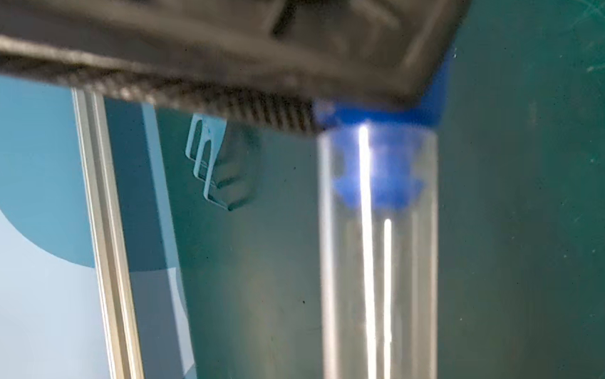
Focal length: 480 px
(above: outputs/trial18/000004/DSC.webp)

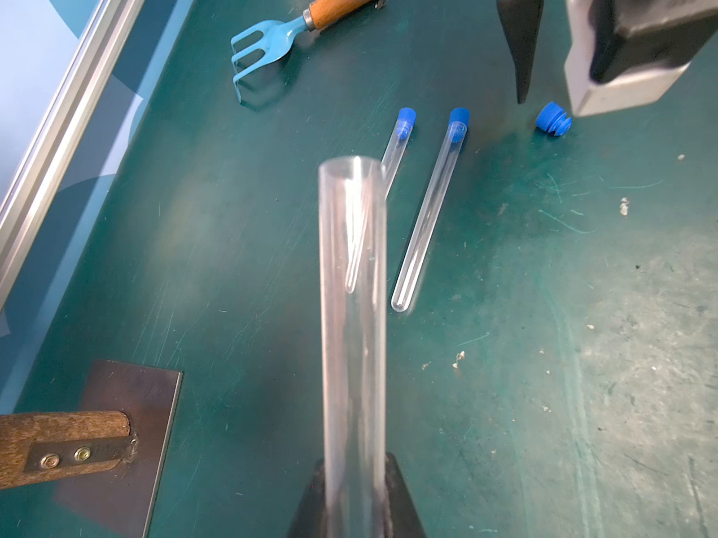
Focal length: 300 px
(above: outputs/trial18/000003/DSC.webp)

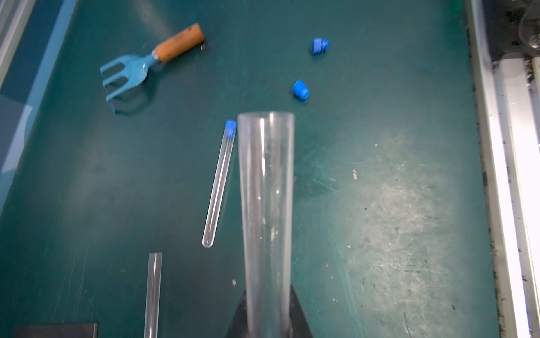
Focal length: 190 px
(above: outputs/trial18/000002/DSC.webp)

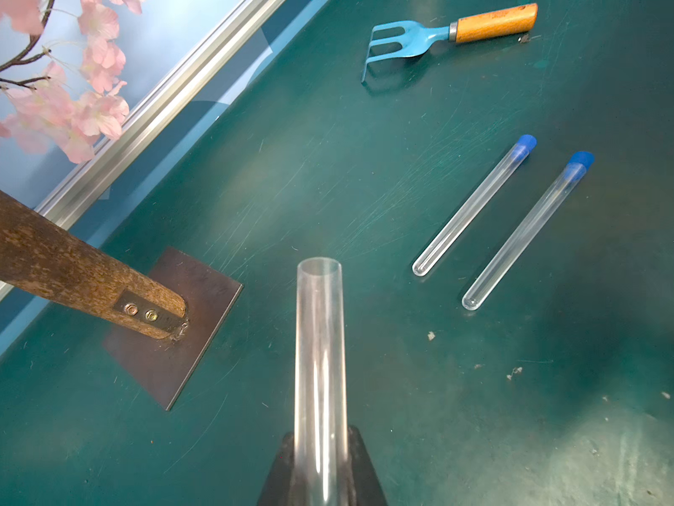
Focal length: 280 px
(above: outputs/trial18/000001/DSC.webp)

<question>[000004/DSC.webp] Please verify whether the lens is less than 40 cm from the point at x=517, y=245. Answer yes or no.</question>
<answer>Yes.</answer>
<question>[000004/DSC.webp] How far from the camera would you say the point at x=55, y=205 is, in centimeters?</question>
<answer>59.2 cm from the camera.</answer>
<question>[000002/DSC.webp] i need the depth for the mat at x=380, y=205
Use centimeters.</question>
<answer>That's 21.2 cm.</answer>
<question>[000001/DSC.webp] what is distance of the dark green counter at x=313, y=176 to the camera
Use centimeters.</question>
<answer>Close to 34.3 cm.</answer>
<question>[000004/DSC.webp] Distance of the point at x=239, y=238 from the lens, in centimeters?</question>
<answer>Looks like 44.4 cm.</answer>
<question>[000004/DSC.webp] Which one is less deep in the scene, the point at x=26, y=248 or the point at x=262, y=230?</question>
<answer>The point at x=262, y=230, it seems.</answer>
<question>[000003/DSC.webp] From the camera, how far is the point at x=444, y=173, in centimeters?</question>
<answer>Roughly 25.0 cm.</answer>
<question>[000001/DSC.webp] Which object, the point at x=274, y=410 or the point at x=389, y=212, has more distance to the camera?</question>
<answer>That's the point at x=389, y=212.</answer>
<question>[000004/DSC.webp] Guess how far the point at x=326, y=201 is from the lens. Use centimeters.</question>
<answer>Looks like 6.5 cm.</answer>
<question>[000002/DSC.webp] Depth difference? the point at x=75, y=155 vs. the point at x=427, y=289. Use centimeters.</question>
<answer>About 13.0 cm further away.</answer>
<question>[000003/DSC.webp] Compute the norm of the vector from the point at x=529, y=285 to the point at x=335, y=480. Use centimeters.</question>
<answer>Just about 18.6 cm.</answer>
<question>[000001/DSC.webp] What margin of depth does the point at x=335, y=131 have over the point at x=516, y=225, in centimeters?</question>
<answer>Depth difference is 10.9 cm.</answer>
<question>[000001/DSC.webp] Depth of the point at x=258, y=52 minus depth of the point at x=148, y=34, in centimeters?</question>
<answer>It's 10.5 cm deeper.</answer>
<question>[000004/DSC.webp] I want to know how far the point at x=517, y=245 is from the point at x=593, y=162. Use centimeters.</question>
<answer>Close to 4.1 cm.</answer>
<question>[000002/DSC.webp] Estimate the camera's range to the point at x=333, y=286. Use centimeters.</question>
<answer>20.4 cm or so.</answer>
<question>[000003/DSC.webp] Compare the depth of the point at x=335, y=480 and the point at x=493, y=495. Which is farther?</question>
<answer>Looks like the point at x=493, y=495.</answer>
